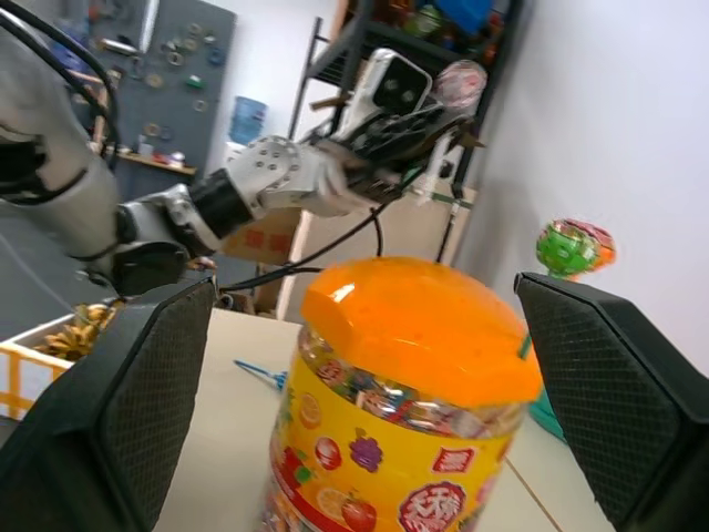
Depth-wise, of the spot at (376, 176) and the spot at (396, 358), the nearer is the spot at (396, 358).
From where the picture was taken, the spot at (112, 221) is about 32 centimetres away.
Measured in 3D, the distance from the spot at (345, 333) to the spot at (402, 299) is 4 centimetres.
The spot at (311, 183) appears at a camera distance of 34 centimetres.
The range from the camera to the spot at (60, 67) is 25 centimetres.
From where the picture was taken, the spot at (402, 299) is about 23 centimetres away.
